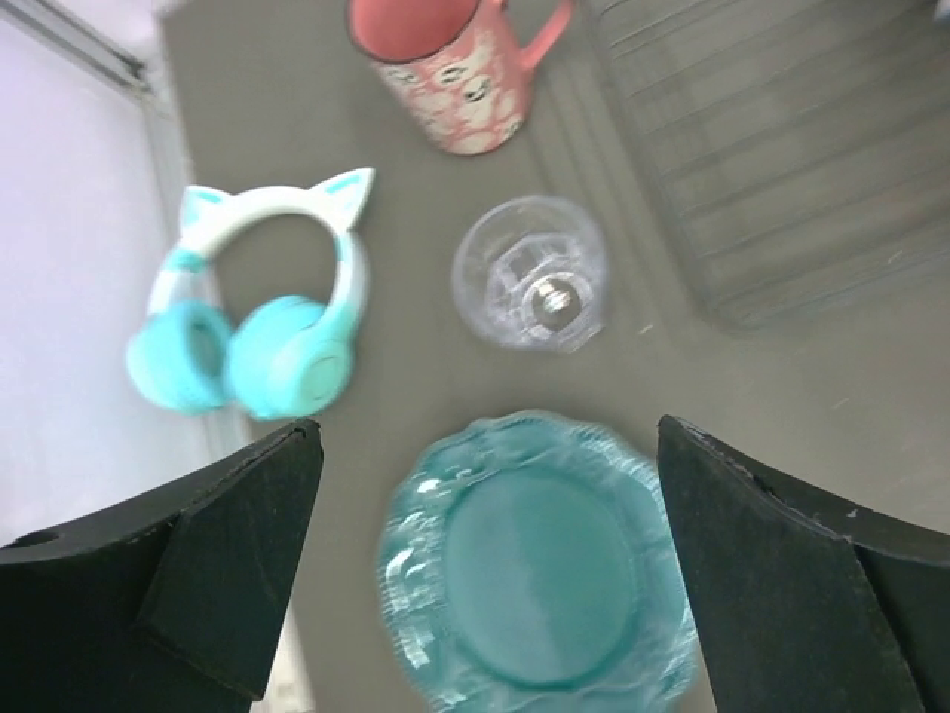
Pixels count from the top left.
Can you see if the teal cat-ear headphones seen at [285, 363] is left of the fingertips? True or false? true
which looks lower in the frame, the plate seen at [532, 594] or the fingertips The plate seen at [532, 594] is lower in the frame.
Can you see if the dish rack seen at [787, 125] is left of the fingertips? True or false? false
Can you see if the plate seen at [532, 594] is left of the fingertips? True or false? false
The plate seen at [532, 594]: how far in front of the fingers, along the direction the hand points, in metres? About 0.040 m.
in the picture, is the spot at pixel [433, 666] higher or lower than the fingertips In the picture, the spot at pixel [433, 666] appears lower than the fingertips.
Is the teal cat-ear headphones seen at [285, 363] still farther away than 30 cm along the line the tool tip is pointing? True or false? false
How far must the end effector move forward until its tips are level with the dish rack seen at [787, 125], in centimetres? It's 27.2 cm.
